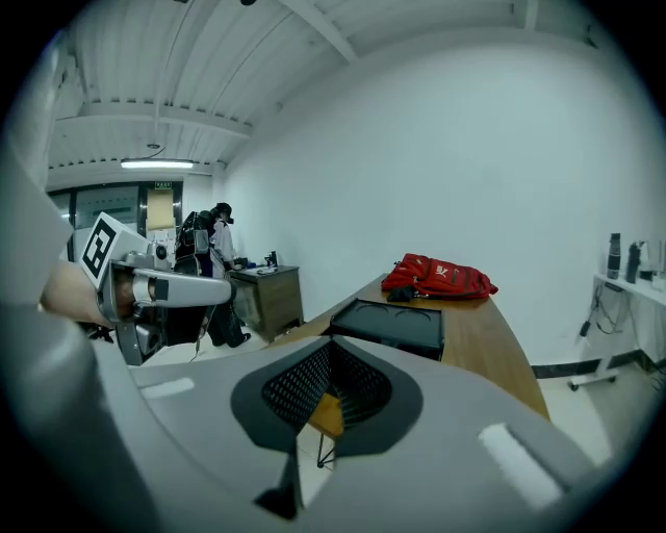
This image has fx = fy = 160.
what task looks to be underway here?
Probably handling the bag or tray on the table
Could you work out the distance between the point at (432, 325) and the point at (279, 250)? Give it in metres. Round it.
1.8 metres
in the picture how much farther away the point at (346, 272) is than the point at (432, 325)
Give it in metres. Round it.
1.0 metres
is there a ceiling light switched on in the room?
Yes, a long ceiling light is on at the left.
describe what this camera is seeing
A fisheye view of a white-walled room with a red bag and a black tray-like item on a wooden table, a person standing by a desk, and gripper hardware in the foreground.
quick q: the point at (279, 250) farther from cam than the box located at (402, 323)?
yes
Estimate the camera's range to the point at (351, 244). Give it in metres. Round it.
1.2 metres
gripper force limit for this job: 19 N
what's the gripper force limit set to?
19 N
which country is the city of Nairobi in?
Kenya
